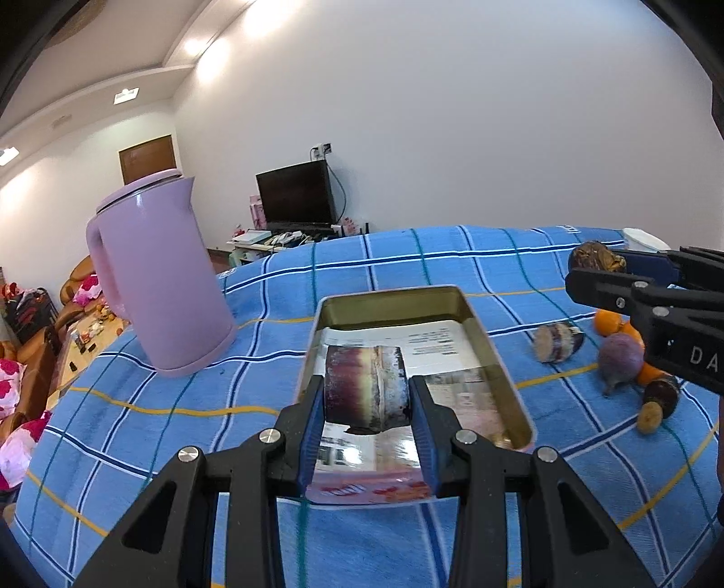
depth to pixel 440,288 (inches) ... 11
camera range to pixel 340,304 (inches) ... 12
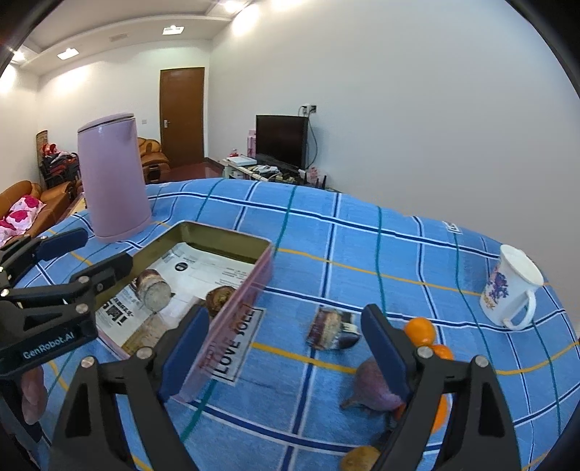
depth to pixel 198,261 (inches) ... 12
camera range to pixel 439,171 (inches) ... 38
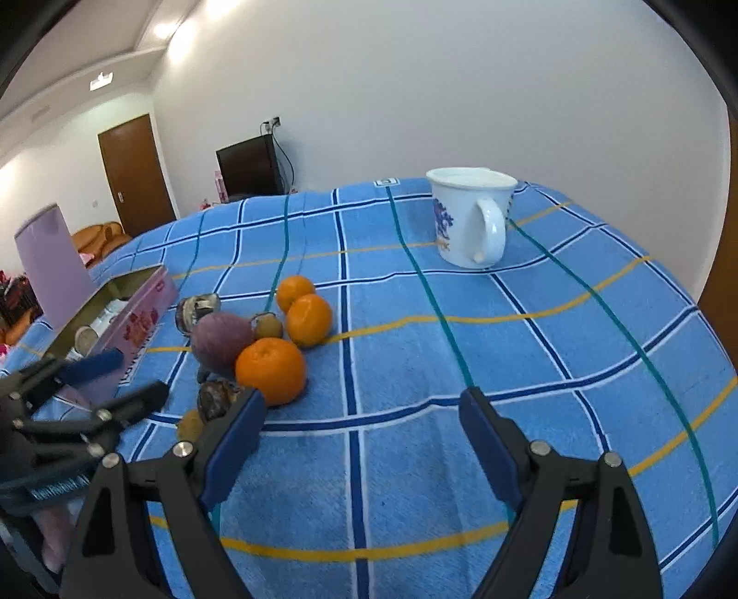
depth to pixel 181,447 (inches) ... 3
camera range to pixel 544,428 (inches) ... 5
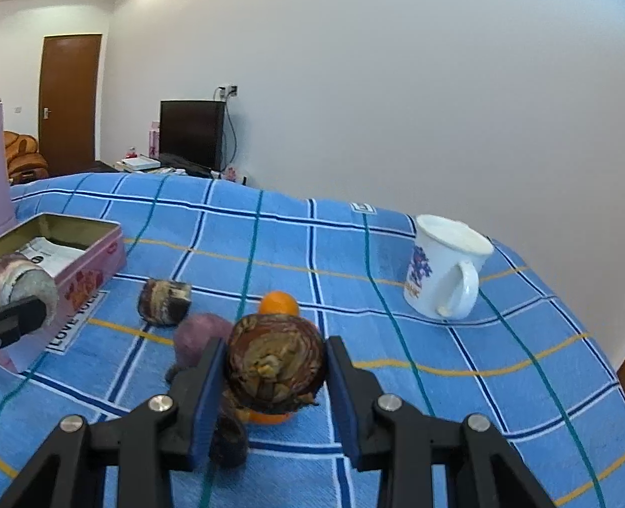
depth to pixel 186,410 (inches) ... 3
camera range to pixel 220,80 (inches) ... 69
